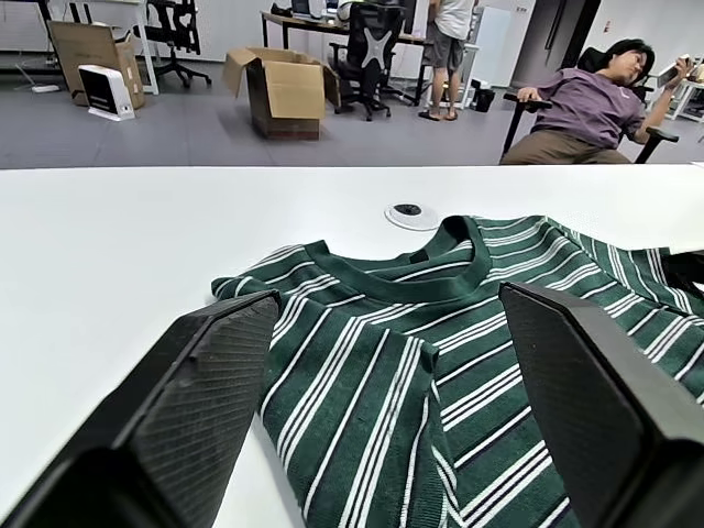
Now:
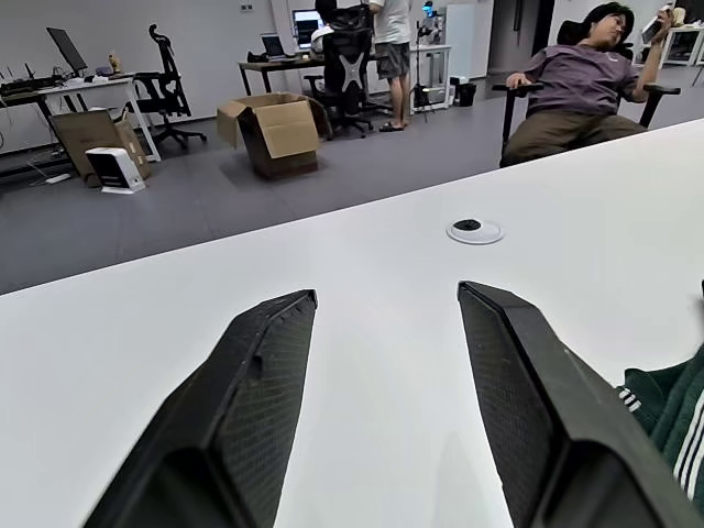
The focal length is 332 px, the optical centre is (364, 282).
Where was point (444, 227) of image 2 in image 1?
[384, 207]
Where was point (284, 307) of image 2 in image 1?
on the gripper
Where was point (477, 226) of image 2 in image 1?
[418, 212]
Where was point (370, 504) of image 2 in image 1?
hidden
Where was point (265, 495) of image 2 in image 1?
on the gripper
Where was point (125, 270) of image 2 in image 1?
[33, 175]
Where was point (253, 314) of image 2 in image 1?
on the gripper
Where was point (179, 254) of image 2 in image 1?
[97, 171]
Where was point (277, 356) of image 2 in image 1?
on the gripper
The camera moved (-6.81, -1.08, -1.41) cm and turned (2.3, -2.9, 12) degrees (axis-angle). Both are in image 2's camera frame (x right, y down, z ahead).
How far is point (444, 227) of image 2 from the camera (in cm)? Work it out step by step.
In image 1: (384, 207)
Lens distortion: small
With the camera's turn undone = (384, 207) rotated by (-2.3, 2.9, -12) degrees = (386, 216)
Shift in x = 386 - 444 = -58 px
Pixels from centre = 386 - 364 = 22 px
Depth = (focal length · move right - pixels from centre · move ahead) / shift = (332 · (-6.81) - 22 · (-1.41)) / (-58) = (-2260.92 - (-31.02)) / (-58) = -2229.9 / (-58) = 38.4 cm
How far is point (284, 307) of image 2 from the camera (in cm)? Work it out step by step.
In image 1: it moves with the camera, so can't triangulate
Depth ≈ 8.1 cm
